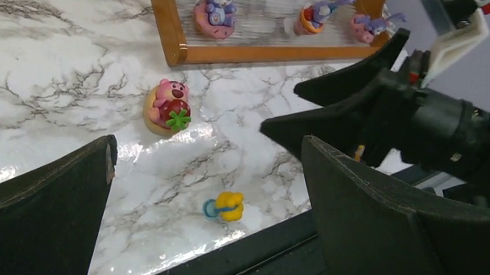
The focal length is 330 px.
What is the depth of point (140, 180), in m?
0.35
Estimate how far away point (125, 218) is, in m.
0.33
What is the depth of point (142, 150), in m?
0.37
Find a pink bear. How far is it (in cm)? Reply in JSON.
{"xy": [170, 89], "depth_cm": 36.9}
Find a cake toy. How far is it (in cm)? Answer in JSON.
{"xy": [166, 110], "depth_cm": 34.9}
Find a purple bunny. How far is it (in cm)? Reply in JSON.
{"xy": [220, 5], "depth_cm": 42.9}
